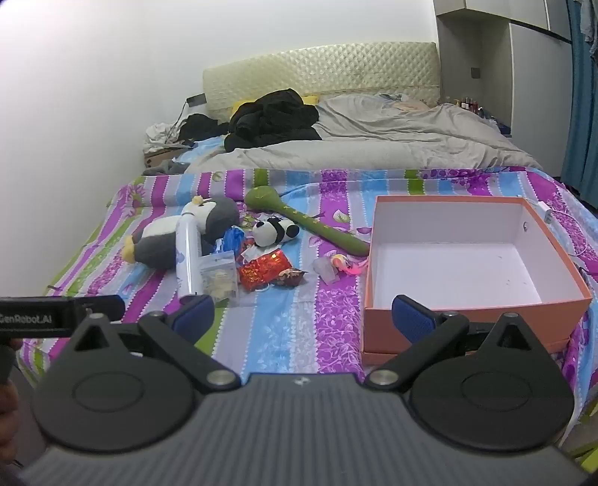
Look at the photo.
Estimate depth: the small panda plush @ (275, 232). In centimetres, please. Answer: Its depth is about 63.8 centimetres.
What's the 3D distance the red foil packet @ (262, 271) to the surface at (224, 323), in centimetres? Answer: Approximately 13.1 centimetres.
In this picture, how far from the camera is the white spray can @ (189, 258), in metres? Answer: Roughly 0.544 metres from the viewpoint.
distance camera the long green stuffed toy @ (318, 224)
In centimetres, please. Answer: I'd estimate 65.4 centimetres.
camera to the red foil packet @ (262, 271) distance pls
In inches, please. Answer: I'd say 21.4 inches.
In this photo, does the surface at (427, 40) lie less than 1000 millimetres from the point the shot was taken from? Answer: no
